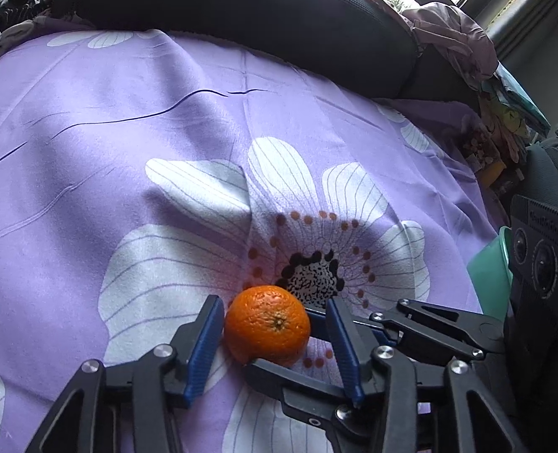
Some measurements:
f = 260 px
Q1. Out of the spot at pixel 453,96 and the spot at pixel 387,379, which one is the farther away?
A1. spot at pixel 453,96

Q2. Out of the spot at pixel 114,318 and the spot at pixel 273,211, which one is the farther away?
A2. spot at pixel 273,211

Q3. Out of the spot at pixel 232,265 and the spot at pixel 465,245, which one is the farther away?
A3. spot at pixel 465,245

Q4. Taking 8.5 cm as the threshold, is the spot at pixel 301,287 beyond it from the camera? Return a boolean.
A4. True

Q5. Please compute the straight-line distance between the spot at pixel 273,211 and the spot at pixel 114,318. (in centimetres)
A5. 9.7

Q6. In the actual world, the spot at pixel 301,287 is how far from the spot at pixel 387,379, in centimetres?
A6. 8.8

